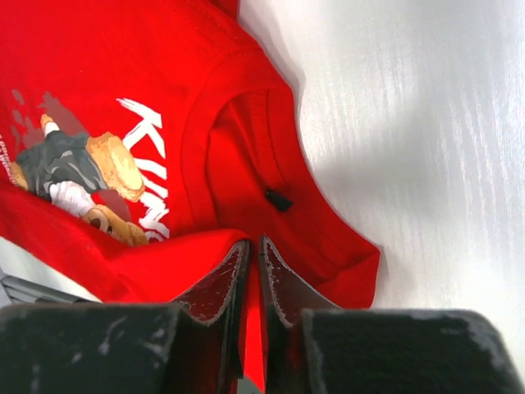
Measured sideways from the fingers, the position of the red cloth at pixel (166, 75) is 5.7 centimeters to the left.
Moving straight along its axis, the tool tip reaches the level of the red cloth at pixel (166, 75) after 11.1 centimeters.
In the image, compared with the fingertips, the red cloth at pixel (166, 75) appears higher.
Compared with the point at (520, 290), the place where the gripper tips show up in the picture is higher.
